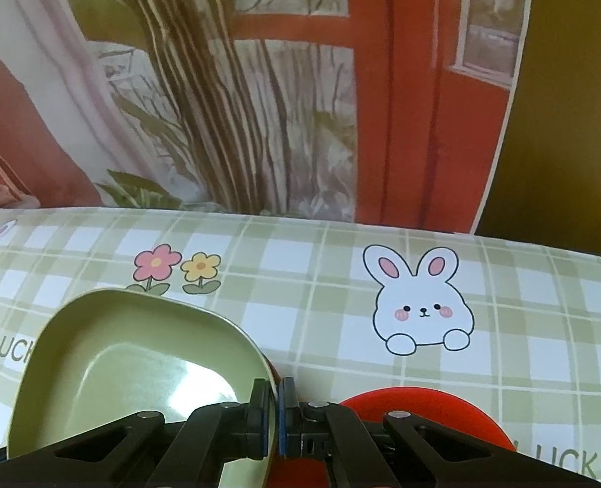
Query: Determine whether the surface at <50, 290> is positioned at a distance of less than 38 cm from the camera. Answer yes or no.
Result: Yes.
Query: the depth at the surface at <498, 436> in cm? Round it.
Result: About 13 cm.
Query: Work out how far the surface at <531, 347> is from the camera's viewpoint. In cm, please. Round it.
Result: About 21 cm.
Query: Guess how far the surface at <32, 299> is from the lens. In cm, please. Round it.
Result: About 27 cm.
